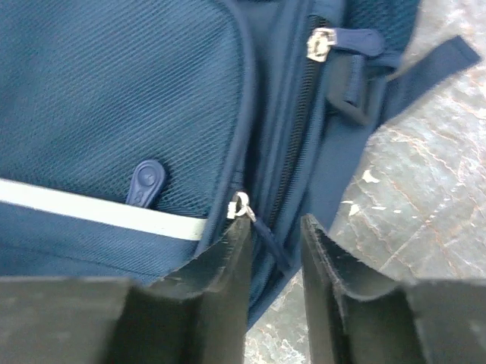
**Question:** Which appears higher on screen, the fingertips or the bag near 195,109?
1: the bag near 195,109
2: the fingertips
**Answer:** 1

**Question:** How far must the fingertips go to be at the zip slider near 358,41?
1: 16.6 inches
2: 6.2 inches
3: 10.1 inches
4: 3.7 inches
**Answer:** 4

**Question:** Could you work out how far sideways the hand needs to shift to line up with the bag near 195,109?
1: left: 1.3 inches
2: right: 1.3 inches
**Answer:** 1

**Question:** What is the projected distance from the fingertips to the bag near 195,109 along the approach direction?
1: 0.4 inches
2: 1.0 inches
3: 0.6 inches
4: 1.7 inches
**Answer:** 2

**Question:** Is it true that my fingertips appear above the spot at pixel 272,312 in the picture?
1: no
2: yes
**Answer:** 2

